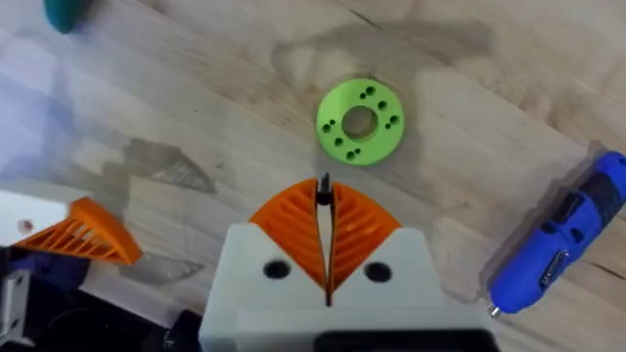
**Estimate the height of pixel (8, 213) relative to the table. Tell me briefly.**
Relative to the table, the height of pixel (8, 213) is 165 millimeters.

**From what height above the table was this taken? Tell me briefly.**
The camera is 374 millimeters above the table.

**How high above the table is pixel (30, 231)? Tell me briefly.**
Relative to the table, the height of pixel (30, 231) is 167 millimeters.

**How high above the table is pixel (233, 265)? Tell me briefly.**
Pixel (233, 265) is 280 millimeters above the table.

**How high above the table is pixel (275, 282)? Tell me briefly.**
Measured up from the table, pixel (275, 282) is at 286 millimeters.

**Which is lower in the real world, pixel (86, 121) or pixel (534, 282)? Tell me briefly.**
Of pixel (86, 121) and pixel (534, 282), pixel (86, 121) is lower.

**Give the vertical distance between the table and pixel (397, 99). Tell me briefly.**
Measured up from the table, pixel (397, 99) is at 18 millimeters.

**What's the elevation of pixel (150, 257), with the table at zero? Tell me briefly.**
Pixel (150, 257) is 0 millimeters above the table.

